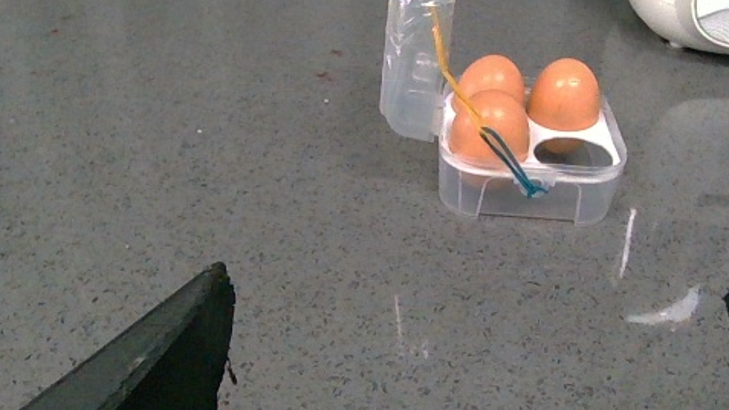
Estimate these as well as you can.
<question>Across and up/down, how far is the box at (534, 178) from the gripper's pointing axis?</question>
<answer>0.046m right, 0.094m down</answer>
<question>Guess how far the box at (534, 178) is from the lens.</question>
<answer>about 0.308m</answer>
